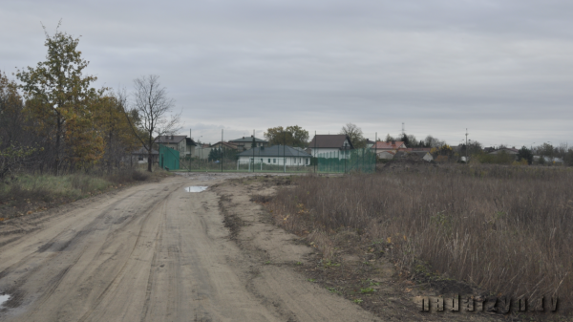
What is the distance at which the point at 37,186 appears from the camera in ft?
49.1

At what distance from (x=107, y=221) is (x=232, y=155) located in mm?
36106

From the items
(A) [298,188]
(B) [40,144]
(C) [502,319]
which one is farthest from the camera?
(B) [40,144]

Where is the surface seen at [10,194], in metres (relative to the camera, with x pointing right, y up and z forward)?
(-8.75, -1.06, 12.98)

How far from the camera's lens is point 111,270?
6453 millimetres

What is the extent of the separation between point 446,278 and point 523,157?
6571cm

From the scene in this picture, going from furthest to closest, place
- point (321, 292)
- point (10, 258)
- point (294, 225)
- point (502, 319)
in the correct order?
1. point (294, 225)
2. point (10, 258)
3. point (321, 292)
4. point (502, 319)

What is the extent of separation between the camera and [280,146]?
64.2 m

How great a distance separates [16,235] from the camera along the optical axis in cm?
888

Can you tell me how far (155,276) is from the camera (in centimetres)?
622

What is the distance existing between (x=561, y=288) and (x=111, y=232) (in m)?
8.75

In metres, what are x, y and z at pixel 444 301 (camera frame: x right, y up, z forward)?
(2.00, -1.78, 5.19)

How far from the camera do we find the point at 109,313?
4676mm

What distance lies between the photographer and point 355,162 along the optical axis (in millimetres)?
39562

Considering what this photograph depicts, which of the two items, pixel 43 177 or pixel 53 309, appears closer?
pixel 53 309

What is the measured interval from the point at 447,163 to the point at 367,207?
30.9 m

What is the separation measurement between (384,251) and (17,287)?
5.79 meters

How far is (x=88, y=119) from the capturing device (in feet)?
74.2

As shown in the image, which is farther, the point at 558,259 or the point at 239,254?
the point at 239,254

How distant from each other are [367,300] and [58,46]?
73.8 feet

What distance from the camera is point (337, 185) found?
56.4 ft

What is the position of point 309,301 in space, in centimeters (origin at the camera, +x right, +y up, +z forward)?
(30, -181, 530)

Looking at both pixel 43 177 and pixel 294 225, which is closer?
pixel 294 225
